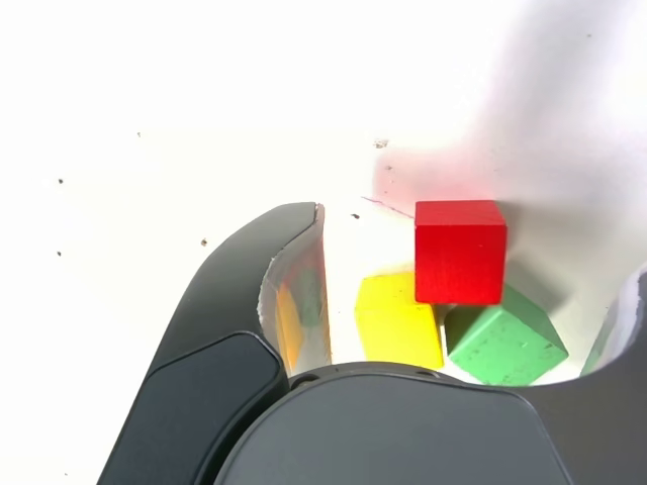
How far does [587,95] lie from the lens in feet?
0.585

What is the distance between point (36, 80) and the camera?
0.792 ft

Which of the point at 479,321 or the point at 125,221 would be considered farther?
the point at 125,221

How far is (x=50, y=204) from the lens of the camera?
27.7 centimetres

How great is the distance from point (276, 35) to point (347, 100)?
48mm

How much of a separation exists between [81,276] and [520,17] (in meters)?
0.321

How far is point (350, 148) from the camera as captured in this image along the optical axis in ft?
0.698

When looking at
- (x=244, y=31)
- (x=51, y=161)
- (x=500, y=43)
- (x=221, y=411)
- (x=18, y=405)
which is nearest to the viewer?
(x=221, y=411)

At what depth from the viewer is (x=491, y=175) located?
0.660ft

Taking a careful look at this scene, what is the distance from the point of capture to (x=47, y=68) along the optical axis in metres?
0.236

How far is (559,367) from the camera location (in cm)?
23.3

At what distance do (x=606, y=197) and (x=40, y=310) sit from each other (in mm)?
401

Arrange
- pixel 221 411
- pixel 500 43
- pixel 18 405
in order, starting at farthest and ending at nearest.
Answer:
pixel 18 405 → pixel 500 43 → pixel 221 411

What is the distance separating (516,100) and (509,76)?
12mm

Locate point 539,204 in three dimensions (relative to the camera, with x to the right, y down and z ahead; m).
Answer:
(0.112, -0.020, 0.201)

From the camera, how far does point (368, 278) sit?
0.781ft

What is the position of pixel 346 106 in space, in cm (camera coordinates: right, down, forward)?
(1.3, -7.1, 20.5)

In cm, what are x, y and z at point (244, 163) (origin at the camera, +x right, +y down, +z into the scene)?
(-4.5, -4.7, 23.0)

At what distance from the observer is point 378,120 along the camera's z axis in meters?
0.204

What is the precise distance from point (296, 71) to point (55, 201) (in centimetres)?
19.7

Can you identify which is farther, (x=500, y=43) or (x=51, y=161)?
(x=51, y=161)

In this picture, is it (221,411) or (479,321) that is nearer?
(221,411)

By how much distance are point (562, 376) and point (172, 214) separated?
0.262 metres
